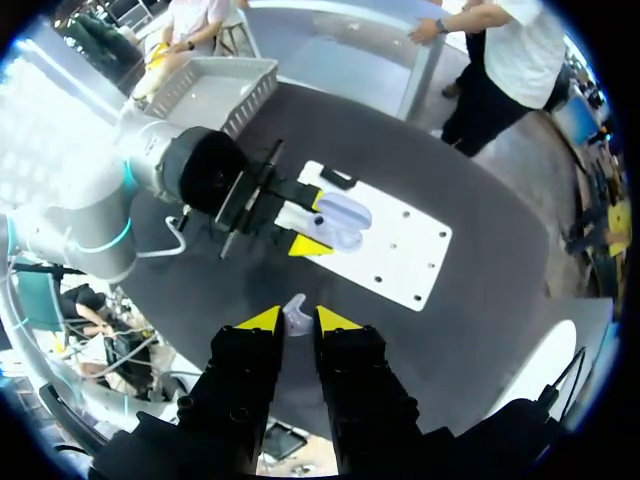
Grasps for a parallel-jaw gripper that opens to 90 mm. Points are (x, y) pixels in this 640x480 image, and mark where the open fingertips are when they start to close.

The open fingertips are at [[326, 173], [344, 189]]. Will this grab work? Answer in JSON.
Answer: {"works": false, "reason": "too_narrow"}

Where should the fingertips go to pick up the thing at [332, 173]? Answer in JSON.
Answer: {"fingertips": [[332, 192], [342, 173]]}

